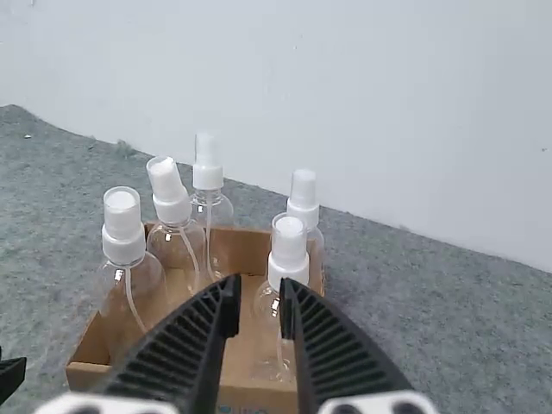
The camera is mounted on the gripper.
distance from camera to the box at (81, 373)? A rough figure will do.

About 22 cm.

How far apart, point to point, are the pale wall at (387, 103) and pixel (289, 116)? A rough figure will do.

About 11 cm.

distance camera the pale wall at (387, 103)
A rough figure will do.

About 41 cm.

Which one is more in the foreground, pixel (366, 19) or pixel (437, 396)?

Pixel (437, 396).

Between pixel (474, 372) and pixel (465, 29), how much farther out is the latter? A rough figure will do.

About 5 cm.

